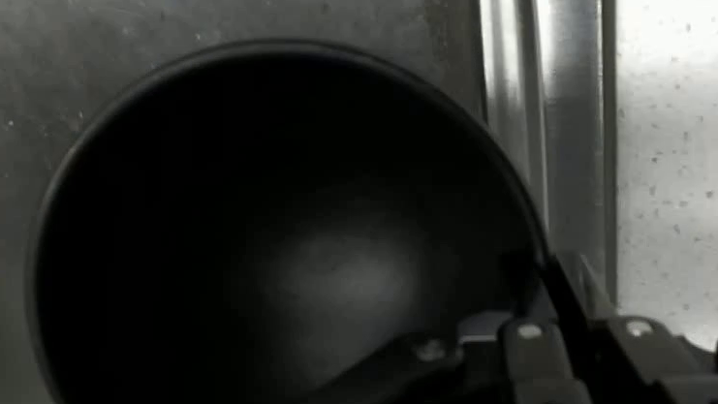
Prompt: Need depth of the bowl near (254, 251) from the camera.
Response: 22.3cm

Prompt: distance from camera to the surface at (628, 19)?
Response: 27.4cm

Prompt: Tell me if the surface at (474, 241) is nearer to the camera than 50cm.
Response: yes

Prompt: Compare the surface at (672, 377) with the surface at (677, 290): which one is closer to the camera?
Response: the surface at (672, 377)

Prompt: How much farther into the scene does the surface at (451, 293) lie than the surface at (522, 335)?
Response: 9.0cm

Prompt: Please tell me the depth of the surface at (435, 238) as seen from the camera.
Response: 21.4cm

